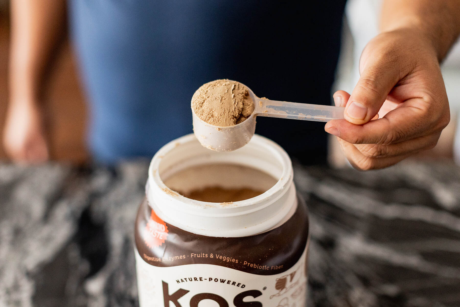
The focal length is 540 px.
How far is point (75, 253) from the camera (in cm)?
54.8
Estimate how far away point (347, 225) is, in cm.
58.7
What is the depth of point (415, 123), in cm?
40.9
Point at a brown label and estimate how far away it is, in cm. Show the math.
Position in the image: (221, 249)
Edge pixels: (136, 242), (304, 248)
Size in pixels = √((304 − 136)² + (248 − 242)²) = 168 px
Actual size ≈ 12.3 cm
Distance from the camera = focal length × actual size / size in pixels = 540 × 12.3 / 168 = 39.5 cm
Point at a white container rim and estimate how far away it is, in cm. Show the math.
Position in the image: (223, 212)
Edge pixels: (146, 186), (295, 193)
Size in pixels = √((295 − 146)² + (193 − 186)²) = 149 px
Actual size ≈ 11.0 cm
Distance from the camera = focal length × actual size / size in pixels = 540 × 11.0 / 149 = 39.9 cm
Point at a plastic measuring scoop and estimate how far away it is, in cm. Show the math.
Position in the image: (248, 125)
Edge pixels: (196, 136), (342, 107)
Size in pixels = √((342 − 196)² + (136 − 107)²) = 149 px
Actual size ≈ 11.2 cm
Distance from the camera = focal length × actual size / size in pixels = 540 × 11.2 / 149 = 40.6 cm
